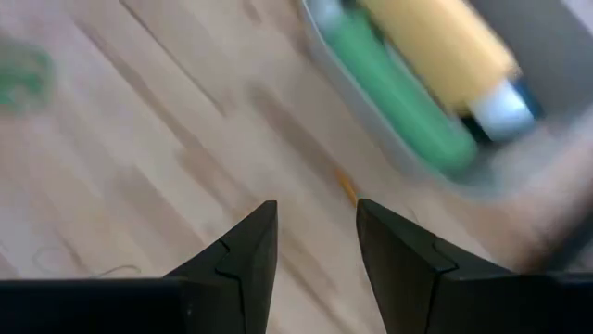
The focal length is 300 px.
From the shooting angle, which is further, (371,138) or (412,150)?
(371,138)

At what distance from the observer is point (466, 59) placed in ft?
0.618

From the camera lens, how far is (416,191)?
0.265 metres

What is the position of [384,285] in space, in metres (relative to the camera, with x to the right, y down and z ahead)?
(0.027, 0.036, 0.090)

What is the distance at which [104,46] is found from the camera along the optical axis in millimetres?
276

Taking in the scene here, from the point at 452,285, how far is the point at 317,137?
0.217 m

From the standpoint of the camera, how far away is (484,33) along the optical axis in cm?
18.8

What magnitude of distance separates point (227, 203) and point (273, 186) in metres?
0.043

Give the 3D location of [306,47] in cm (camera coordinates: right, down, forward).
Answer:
(1.0, -10.7, 27.6)

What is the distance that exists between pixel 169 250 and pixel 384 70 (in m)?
0.230

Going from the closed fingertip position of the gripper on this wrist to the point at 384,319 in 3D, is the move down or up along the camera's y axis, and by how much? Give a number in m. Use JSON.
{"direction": "down", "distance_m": 0.029}

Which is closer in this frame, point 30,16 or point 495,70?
point 495,70

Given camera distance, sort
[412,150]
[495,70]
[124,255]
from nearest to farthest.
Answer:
[495,70]
[412,150]
[124,255]

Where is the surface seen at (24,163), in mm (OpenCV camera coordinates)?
(-241, -1, 266)

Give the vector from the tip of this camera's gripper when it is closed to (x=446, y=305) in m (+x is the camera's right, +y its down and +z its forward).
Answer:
(0.020, 0.010, -0.049)

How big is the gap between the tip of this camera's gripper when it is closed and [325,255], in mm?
164

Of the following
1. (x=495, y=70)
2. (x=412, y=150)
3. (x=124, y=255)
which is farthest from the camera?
(x=124, y=255)

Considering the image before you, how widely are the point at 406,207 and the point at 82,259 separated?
0.287m

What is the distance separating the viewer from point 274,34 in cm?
27.7

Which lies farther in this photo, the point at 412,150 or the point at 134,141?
the point at 134,141

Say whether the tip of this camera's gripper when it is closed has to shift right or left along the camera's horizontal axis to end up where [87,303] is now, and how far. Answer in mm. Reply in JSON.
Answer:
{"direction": "left", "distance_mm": 35}

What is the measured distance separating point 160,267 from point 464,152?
0.857 ft

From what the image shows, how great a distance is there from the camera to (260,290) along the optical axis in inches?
3.03

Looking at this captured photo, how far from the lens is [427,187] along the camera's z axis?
26.5cm

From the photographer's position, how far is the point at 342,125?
0.270 m

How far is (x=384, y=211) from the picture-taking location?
9.7cm

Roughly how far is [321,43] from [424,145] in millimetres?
104
